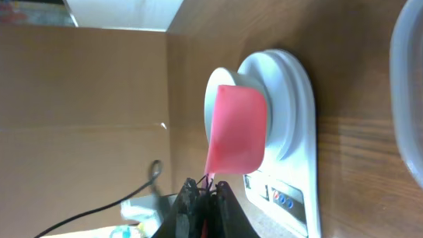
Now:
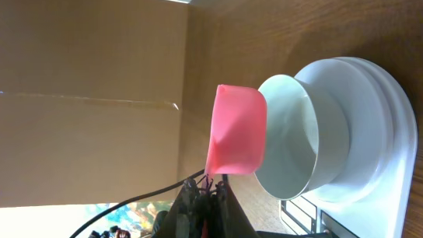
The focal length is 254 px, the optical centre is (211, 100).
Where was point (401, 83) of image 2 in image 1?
[303, 63]
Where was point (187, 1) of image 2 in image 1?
[164, 30]
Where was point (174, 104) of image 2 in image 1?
[162, 124]
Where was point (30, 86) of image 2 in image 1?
[25, 122]
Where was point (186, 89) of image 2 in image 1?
[171, 108]
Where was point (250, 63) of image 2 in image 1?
hidden
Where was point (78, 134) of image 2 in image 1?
[73, 162]
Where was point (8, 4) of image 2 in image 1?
[1, 49]
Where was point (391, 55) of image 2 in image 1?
[295, 44]
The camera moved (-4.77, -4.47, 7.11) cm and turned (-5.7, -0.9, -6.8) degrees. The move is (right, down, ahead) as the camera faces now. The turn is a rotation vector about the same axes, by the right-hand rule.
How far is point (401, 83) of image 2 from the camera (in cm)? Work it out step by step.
In image 1: (303, 63)
Lens distortion: small
With the camera's turn undone = (303, 63) rotated by (5.7, 0.9, 6.8) degrees = (315, 48)
Shift in x = 315 - 401 = -86 px
Pixels from centre = 315 - 211 = 104 px
Depth = (focal length * move right - pixels from centre * move ahead) / shift = (254 * (-4.77) - 104 * 7.11) / (-86) = (-1211.58 - 739.44) / (-86) = -1951.02 / (-86) = 22.7 cm
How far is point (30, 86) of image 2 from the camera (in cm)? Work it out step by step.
In image 1: (25, 122)
Lens distortion: small
With the camera's turn undone = (25, 122) rotated by (5.7, 0.9, 6.8) degrees = (31, 75)
Shift in y = 75 - 86 = -11 px
Pixels from centre = 75 - 100 = -25 px
Depth = (focal length * move down - pixels from centre * move ahead) / shift = (254 * (-4.47) - (-25) * 7.11) / (-11) = (-1135.38 - (-177.75)) / (-11) = -957.63 / (-11) = 87.1 cm
